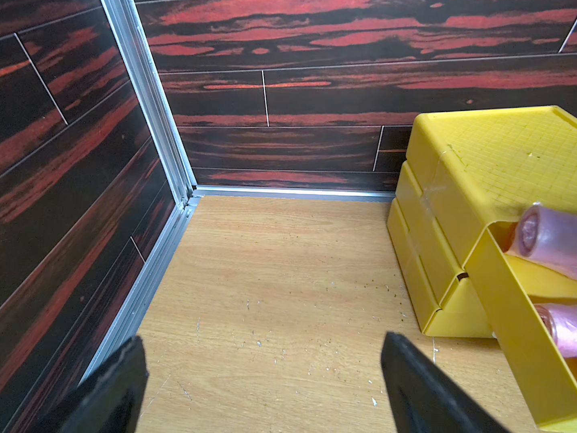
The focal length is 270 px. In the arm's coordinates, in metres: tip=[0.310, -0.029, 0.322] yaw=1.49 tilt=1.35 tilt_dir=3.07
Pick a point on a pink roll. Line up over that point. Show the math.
Pink roll: at (553, 242)
Spot straight below the gripper: below the image
Offset right in the image ~ 0.244 m
Offset up in the image ~ 0.112 m
Image right, in the arm's axes = (cos(yaw), sin(yaw)) = (cos(1.49), sin(1.49)) = (0.081, 0.997)
Image up, in the arm's axes = (-sin(yaw), cos(yaw)) = (-0.997, 0.081)
Move = offset right * image right + offset up * image up = 0.244 * (0.081, 0.997) + 0.112 * (-0.997, 0.081) = (-0.092, 0.252) m
Goal = tip + move = (0.310, -0.029) + (-0.092, 0.252) = (0.218, 0.223) m
Length of the move = sqrt((-0.092)**2 + 0.252**2) = 0.268 m
Lined up before the move (within 0.02 m)? 0.268 >= 0.02, so no
